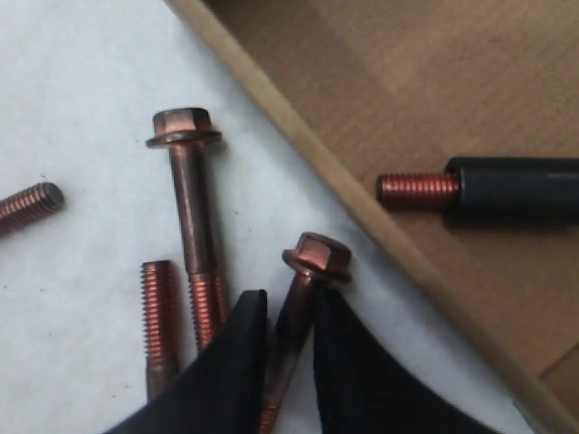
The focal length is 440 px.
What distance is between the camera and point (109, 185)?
0.438 feet

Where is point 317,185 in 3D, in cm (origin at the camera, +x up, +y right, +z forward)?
(0.3, 0.7, 13.1)

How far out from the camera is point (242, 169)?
13.2 centimetres

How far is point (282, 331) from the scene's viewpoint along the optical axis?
0.356 ft

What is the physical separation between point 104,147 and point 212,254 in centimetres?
4.8

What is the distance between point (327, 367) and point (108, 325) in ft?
0.247

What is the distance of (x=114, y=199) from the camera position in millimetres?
133

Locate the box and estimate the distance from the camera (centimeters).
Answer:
(425,80), 12.5 centimeters

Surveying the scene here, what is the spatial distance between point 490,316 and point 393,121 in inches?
2.34

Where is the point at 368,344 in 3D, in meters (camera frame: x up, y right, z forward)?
(-0.029, 0.014, 0.087)

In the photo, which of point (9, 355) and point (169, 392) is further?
point (9, 355)

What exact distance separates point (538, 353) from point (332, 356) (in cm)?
6.9

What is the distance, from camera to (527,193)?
10.8cm

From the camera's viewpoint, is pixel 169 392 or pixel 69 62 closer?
pixel 169 392

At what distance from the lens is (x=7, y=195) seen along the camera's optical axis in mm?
134

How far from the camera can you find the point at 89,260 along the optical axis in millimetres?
134

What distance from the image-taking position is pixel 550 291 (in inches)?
4.77
